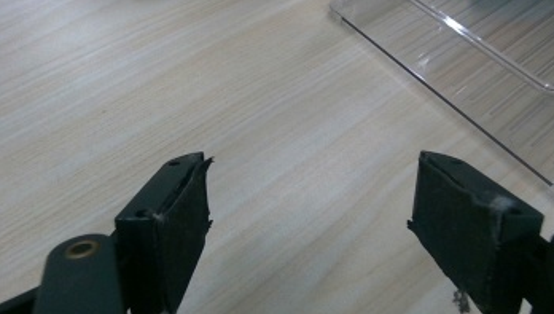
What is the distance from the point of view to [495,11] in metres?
0.195

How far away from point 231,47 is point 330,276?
0.122 m

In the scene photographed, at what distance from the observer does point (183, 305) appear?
0.388 ft

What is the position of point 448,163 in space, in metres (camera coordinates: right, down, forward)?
(0.040, 0.001, 0.079)

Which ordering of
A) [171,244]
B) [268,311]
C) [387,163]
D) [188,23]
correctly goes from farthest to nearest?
[188,23], [387,163], [268,311], [171,244]

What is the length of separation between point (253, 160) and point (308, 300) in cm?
5.9

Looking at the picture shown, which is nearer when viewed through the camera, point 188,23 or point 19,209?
point 19,209

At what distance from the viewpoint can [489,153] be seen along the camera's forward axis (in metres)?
0.148

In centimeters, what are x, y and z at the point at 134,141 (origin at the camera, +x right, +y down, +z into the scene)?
(-6.2, -0.7, 15.0)

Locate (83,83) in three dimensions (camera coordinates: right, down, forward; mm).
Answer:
(-93, -35, 166)

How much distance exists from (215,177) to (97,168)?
0.049 meters

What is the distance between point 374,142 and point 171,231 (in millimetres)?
104

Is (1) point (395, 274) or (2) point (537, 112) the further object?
(2) point (537, 112)

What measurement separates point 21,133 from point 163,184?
0.370ft

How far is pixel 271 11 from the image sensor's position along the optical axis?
19.3cm

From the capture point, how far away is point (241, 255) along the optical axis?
0.414 ft

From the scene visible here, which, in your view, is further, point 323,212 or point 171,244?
point 323,212

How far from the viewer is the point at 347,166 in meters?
0.145

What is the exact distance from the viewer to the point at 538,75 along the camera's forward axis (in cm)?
17.1

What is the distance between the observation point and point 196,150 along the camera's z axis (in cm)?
14.8

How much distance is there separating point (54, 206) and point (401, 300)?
0.134 meters

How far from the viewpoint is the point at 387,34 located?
0.605 ft

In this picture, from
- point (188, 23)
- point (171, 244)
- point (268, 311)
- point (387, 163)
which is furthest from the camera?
point (188, 23)
